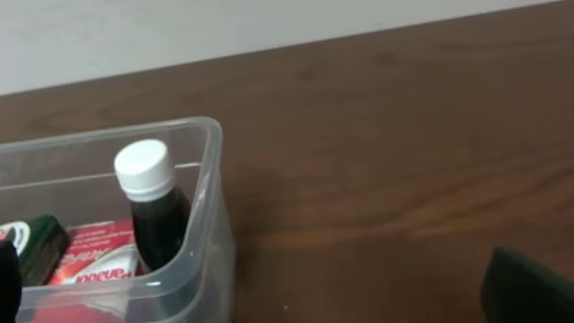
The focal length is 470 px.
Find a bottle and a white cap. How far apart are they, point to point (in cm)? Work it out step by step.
Bottle: at (160, 206), depth ≈ 24.4 cm
White cap: at (144, 169), depth ≈ 23.6 cm
Difference in the image plane ≈ 2.2 cm
Depth difference = 24.4 - 23.6 = 0.8 cm
Straight-line distance = √(difference in the image plane² + depth difference²) = √(2.2² + 0.8²) = 2.3 cm
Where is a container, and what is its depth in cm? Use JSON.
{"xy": [26, 179], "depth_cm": 32.6}
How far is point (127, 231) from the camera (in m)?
0.306
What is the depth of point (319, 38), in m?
0.599
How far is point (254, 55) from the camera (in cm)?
60.3
